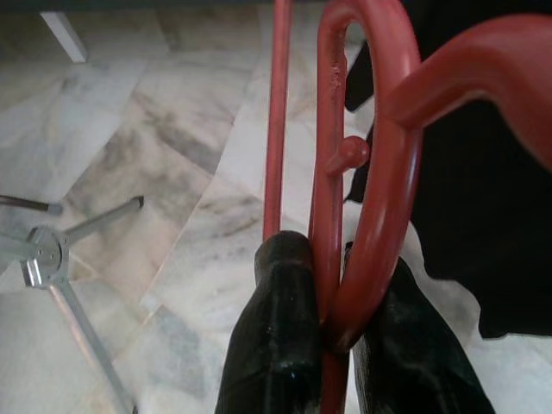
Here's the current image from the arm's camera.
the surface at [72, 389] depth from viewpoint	27.4 inches.
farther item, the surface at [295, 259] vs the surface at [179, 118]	The surface at [179, 118].
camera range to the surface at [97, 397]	27.0 inches.
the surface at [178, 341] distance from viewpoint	28.5 inches.
